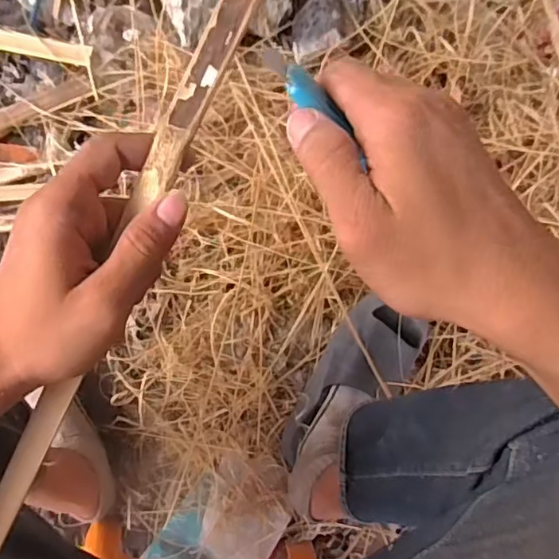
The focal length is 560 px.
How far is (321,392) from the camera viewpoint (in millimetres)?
737

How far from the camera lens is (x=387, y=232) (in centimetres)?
23.5

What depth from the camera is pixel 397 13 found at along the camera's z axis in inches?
34.13

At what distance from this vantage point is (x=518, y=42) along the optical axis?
2.942 ft

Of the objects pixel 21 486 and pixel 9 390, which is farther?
pixel 21 486

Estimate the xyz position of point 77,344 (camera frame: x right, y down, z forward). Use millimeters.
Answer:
(-97, 32, 262)

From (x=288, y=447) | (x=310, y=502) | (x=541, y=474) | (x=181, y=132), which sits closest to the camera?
(x=181, y=132)

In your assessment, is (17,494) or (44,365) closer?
(44,365)

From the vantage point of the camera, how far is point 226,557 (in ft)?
2.29

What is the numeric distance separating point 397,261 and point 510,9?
786 millimetres

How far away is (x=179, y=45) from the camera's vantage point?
30.19 inches

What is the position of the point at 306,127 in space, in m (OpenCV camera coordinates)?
(0.011, -0.064, 0.263)

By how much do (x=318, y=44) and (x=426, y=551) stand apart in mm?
627

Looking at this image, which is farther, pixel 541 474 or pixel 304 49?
pixel 304 49

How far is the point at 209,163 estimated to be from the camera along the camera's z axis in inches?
29.70

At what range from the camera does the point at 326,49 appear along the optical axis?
30.34 inches

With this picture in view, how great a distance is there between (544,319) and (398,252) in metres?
0.07

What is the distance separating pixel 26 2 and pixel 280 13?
1.083ft

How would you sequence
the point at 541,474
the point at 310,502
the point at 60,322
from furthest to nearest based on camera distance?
the point at 310,502, the point at 541,474, the point at 60,322

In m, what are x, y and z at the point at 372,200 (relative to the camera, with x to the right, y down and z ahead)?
(0.037, -0.030, 0.238)

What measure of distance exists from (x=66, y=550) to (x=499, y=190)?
0.39 meters

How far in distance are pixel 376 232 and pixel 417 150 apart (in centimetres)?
3.7

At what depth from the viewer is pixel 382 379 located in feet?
2.30
